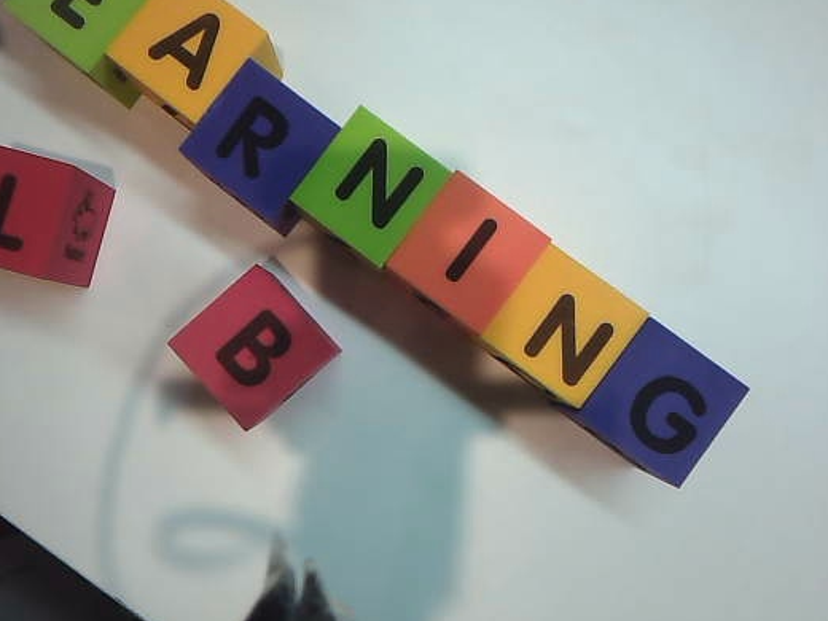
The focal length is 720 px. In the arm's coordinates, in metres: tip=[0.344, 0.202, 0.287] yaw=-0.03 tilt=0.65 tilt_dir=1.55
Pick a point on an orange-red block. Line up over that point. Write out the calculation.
Orange-red block: pixel (21, 210)
Where the gripper would land: (356, 436)
Gap right in the picture ≈ -0.141 m
Gap up in the picture ≈ 0.097 m
Picture right, in the arm's axes = (cos(yaw), sin(yaw)) = (cos(-0.03), sin(-0.03)) = (1.000, -0.030)
Picture up, in the arm's axes = (-sin(yaw), cos(yaw)) = (0.030, 1.000)
Move = gap right * picture right + gap up * picture up = -0.141 * (1.000, -0.030) + 0.097 * (0.030, 1.000) = (-0.138, 0.101) m
Target = tip + move = (0.344, 0.202) + (-0.138, 0.101) = (0.206, 0.303) m
Length of the move = sqrt((-0.138)^2 + 0.101^2) = 0.171 m
Lined up before the move (within 0.02 m)? 0.171 >= 0.02, so no
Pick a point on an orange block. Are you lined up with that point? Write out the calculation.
Orange block: pixel (470, 250)
Where the gripper would land: (356, 436)
Gap right in the picture ≈ 0.049 m
Gap up in the picture ≈ 0.082 m
Picture right, in the arm's axes = (cos(yaw), sin(yaw)) = (cos(-0.03), sin(-0.03)) = (1.000, -0.030)
Picture up, in the arm's axes = (-sin(yaw), cos(yaw)) = (0.030, 1.000)
Move = gap right * picture right + gap up * picture up = 0.049 * (1.000, -0.030) + 0.082 * (0.030, 1.000) = (0.051, 0.081) m
Target = tip + move = (0.344, 0.202) + (0.051, 0.081) = (0.395, 0.283) m
Length of the move = sqrt(0.051^2 + 0.081^2) = 0.096 m
Lined up (within 0.02 m)? 0.096 >= 0.02, so no
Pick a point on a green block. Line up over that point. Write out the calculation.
Green block: pixel (371, 207)
Where the gripper would land: (356, 436)
Gap right in the picture ≈ 0.007 m
Gap up in the picture ≈ 0.100 m
Picture right, in the arm's axes = (cos(yaw), sin(yaw)) = (cos(-0.03), sin(-0.03)) = (1.000, -0.030)
Picture up, in the arm's axes = (-sin(yaw), cos(yaw)) = (0.030, 1.000)
Move = gap right * picture right + gap up * picture up = 0.007 * (1.000, -0.030) + 0.100 * (0.030, 1.000) = (0.010, 0.100) m
Target = tip + move = (0.344, 0.202) + (0.010, 0.100) = (0.354, 0.302) m
Length of the move = sqrt(0.010^2 + 0.100^2) = 0.100 m
Lined up before the move (within 0.02 m)? 0.100 >= 0.02, so no
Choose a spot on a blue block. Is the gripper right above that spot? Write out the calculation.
Blue block: pixel (261, 136)
Where the gripper would land: (356, 436)
Gap right in the picture ≈ -0.040 m
Gap up in the picture ≈ 0.130 m
Picture right, in the arm's axes = (cos(yaw), sin(yaw)) = (cos(-0.03), sin(-0.03)) = (1.000, -0.030)
Picture up, in the arm's axes = (-sin(yaw), cos(yaw)) = (0.030, 1.000)
Move = gap right * picture right + gap up * picture up = -0.040 * (1.000, -0.030) + 0.130 * (0.030, 1.000) = (-0.036, 0.131) m
Target = tip + move = (0.344, 0.202) + (-0.036, 0.131) = (0.308, 0.333) m
Length of the move = sqrt((-0.036)^2 + 0.131^2) = 0.136 m
Lined up (within 0.02 m)? 0.136 >= 0.02, so no
